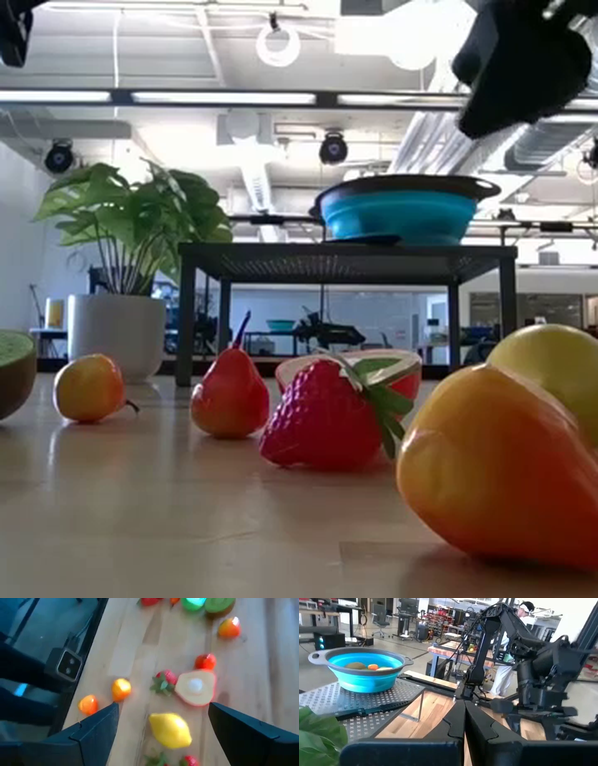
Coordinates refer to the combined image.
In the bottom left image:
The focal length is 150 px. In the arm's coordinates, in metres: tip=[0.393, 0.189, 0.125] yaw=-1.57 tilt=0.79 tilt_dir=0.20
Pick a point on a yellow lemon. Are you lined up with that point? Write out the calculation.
Yellow lemon: pixel (170, 730)
Going straight down, the gripper lands at: (174, 725)
Error right in the image ≈ -0.005 m
Error up in the image ≈ -0.007 m
Image right, in the arm's axes = (cos(yaw), sin(yaw)) = (cos(-1.57), sin(-1.57)) = (0.001, -1.000)
Image up, in the arm's axes = (-sin(yaw), cos(yaw)) = (1.000, 0.001)
Move = error right · image right + error up · image up = -0.005 · (0.001, -1.000) + (-0.007) · (1.000, 0.001) = (-0.007, 0.005) m
Target = tip + move = (0.393, 0.189) + (-0.007, 0.005) = (0.386, 0.194) m
Distance to move = √((-0.007)² + 0.005²) = 0.009 m
Lined up (within 0.02 m)? 0.009 < 0.02, so yes
